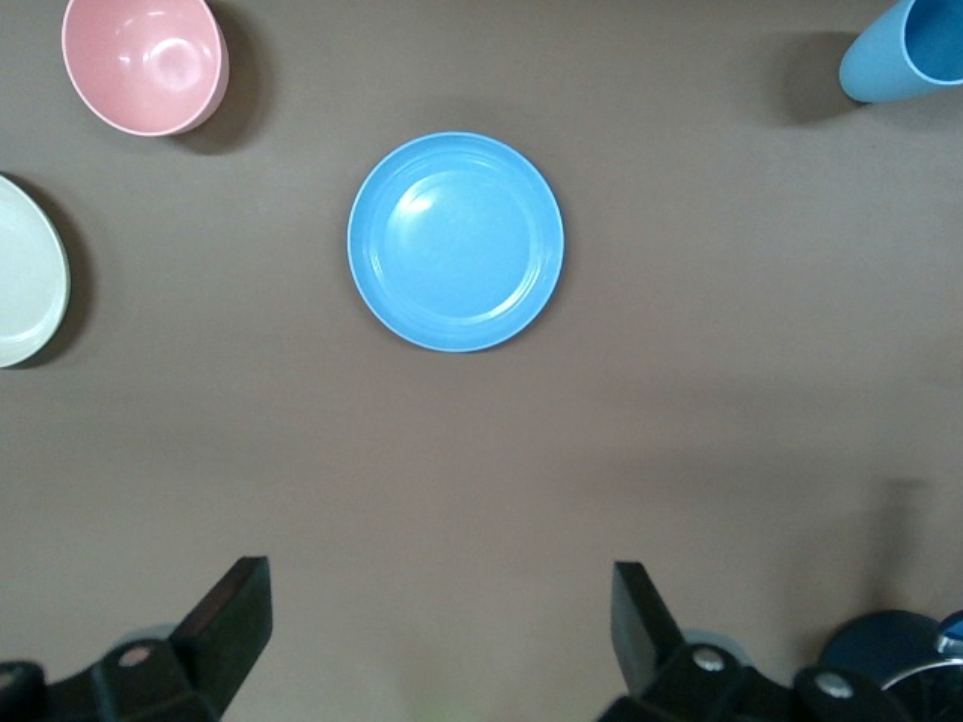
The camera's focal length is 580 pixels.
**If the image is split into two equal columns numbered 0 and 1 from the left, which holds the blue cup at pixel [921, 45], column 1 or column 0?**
column 1

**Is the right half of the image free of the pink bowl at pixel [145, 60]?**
yes

